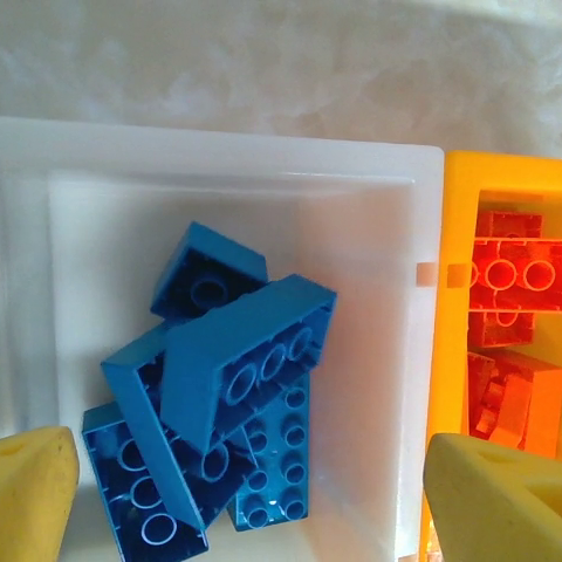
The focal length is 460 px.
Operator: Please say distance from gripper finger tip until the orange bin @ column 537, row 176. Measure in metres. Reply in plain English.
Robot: From the fingertips, the distance to the orange bin @ column 537, row 176 comes to 0.116 metres.
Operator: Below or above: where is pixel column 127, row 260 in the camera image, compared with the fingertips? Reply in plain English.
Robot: In the camera image, pixel column 127, row 260 is above the fingertips.
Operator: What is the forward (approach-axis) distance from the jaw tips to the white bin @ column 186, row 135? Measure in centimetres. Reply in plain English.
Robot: Along the gripper's pointing direction, the white bin @ column 186, row 135 lies ahead of the fingertips by 4.2 centimetres.
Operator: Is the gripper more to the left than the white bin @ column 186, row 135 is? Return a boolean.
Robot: False
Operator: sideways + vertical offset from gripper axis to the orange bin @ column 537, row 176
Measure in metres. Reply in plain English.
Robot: In the gripper's frame, pointing the fingers straight at the orange bin @ column 537, row 176 calls for a shift of 0.085 metres to the right and 0.041 metres up.
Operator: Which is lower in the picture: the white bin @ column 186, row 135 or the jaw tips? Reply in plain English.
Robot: The jaw tips are lower in the picture.
